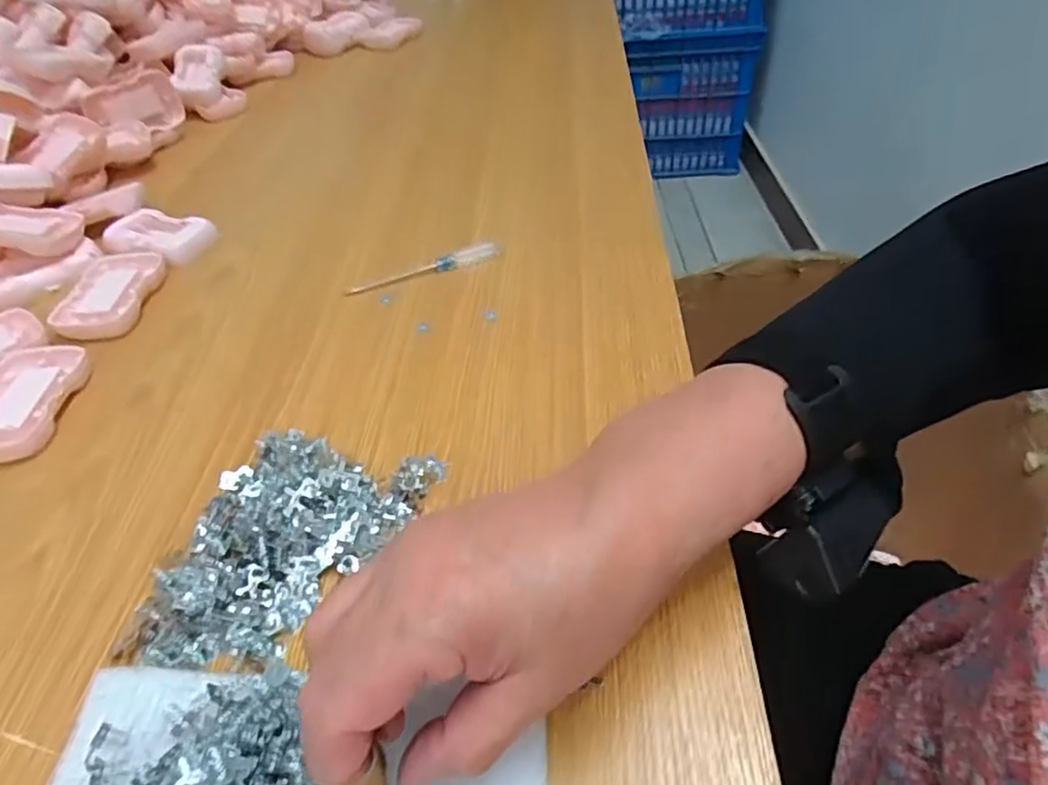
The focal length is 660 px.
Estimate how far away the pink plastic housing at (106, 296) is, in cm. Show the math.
Endpoints: (149, 251), (75, 340)
True size: about 8.4 cm
Size in the image = sqrt((149 - 75)^2 + (340 - 251)^2) = 116 px
Depth = focal length * true size / size in the image = 660 * 8.4 / 116 = 47.8 cm
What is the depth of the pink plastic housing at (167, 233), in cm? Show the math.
Endpoints: (107, 227), (211, 245)
True size: about 8.6 cm
Size in the image = sqrt((211 - 107)^2 + (245 - 227)^2) = 106 px
Depth = focal length * true size / size in the image = 660 * 8.6 / 106 = 53.5 cm
